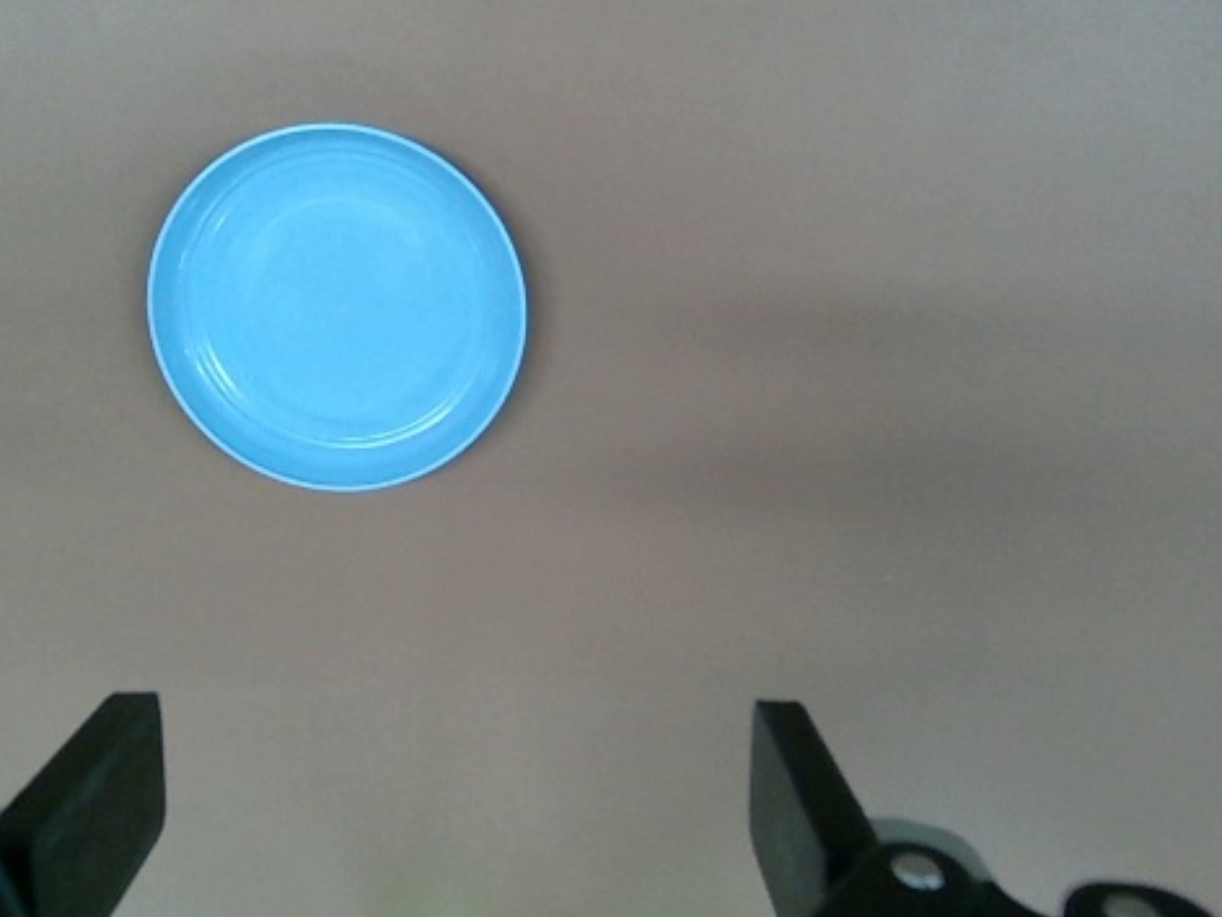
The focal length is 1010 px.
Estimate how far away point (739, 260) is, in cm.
54.8
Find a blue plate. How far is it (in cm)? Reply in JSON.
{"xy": [337, 286], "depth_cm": 53.9}
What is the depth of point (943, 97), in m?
0.529
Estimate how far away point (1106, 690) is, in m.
0.625
